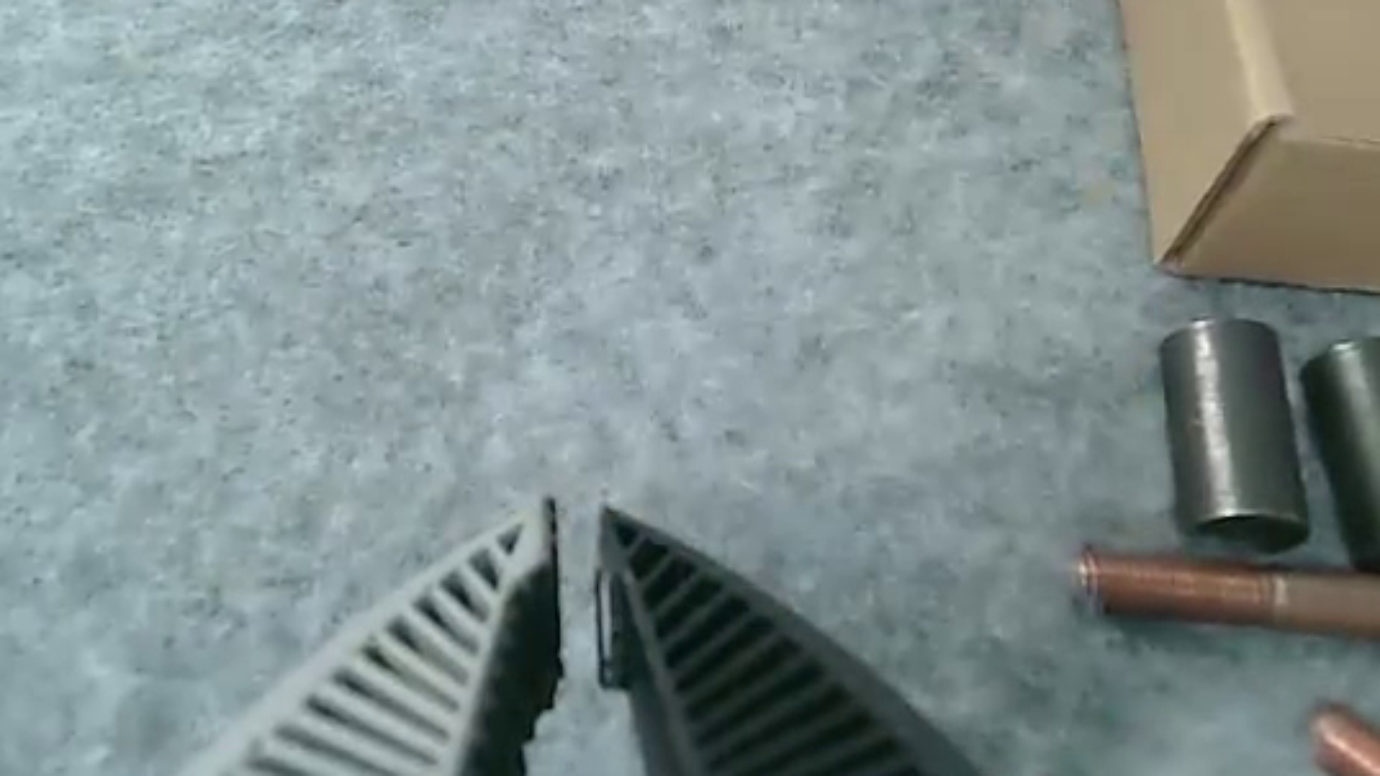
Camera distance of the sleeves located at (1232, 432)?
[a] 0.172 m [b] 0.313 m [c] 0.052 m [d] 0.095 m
[a]
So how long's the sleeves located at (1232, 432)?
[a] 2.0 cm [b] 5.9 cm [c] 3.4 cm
[c]
